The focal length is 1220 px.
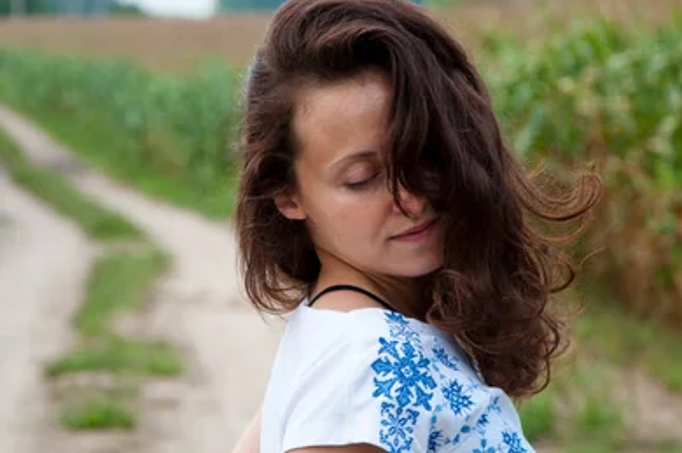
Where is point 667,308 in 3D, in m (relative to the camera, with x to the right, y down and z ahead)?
(1.88, 0.47, 6.95)

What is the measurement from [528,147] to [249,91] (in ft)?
20.6

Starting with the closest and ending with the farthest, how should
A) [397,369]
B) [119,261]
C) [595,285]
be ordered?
[397,369], [595,285], [119,261]

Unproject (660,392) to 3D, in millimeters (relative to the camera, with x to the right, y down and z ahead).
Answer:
(1558, 812, 5888)

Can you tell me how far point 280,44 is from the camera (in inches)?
55.9

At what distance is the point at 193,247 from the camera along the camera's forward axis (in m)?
10.4

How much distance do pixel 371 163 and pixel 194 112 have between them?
48.6 feet

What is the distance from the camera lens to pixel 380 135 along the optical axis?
4.41 ft

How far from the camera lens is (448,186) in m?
1.37

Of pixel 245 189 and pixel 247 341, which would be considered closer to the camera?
pixel 245 189

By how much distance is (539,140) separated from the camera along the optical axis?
7810mm

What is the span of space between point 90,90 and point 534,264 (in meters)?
22.4

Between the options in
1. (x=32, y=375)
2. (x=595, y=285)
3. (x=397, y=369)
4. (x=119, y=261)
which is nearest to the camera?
(x=397, y=369)

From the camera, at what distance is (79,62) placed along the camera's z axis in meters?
26.3

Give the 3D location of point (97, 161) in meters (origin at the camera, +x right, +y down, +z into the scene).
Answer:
(-3.52, -0.94, 17.79)

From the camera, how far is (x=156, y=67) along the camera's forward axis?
23.0m

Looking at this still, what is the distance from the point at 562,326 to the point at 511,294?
257 millimetres

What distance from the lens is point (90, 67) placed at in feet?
80.1

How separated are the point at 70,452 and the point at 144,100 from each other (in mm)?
13766

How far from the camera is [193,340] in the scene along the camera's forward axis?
7089 millimetres

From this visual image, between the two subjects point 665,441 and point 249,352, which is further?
point 249,352

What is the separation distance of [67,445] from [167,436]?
1.38ft
